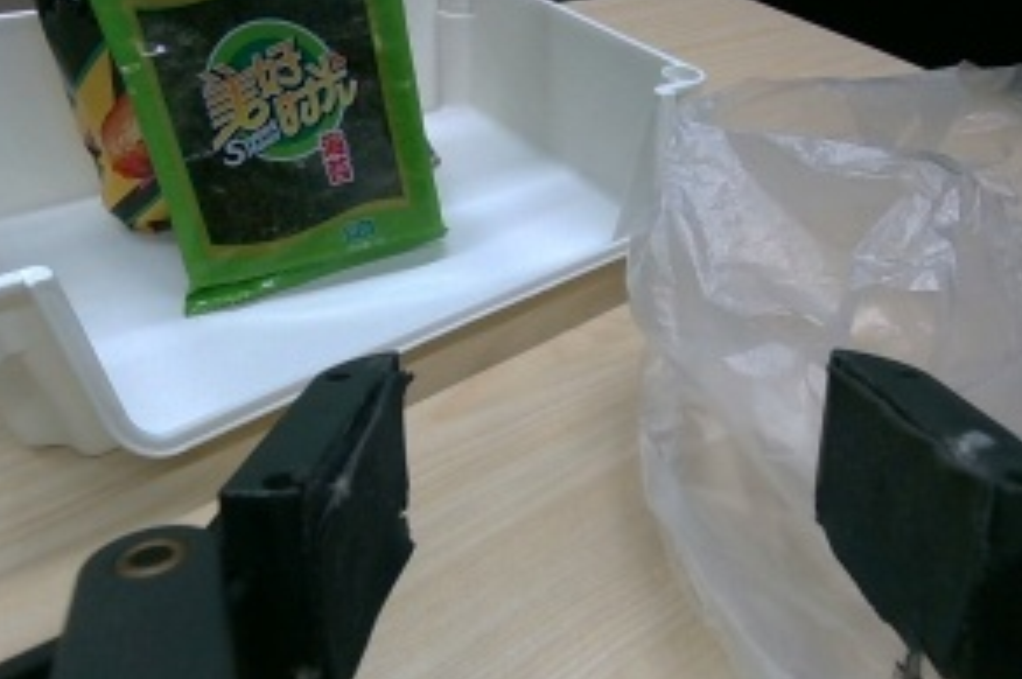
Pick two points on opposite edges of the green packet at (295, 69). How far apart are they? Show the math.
Actual size ≈ 10.2 cm
Edges: (142, 119), (405, 34)
Size in the image = √((405 − 142)² + (119 − 34)²) = 276 px
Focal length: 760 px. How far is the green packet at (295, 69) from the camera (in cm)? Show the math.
Depth = focal length × actual size ÷ size in the image = 760 × 10.2 ÷ 276 = 28.1 cm
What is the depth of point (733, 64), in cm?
56.2
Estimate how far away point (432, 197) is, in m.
0.330
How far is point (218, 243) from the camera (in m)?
0.293
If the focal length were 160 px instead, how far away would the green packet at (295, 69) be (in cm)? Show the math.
Depth = focal length × actual size ÷ size in the image = 160 × 10.2 ÷ 276 = 5.9 cm
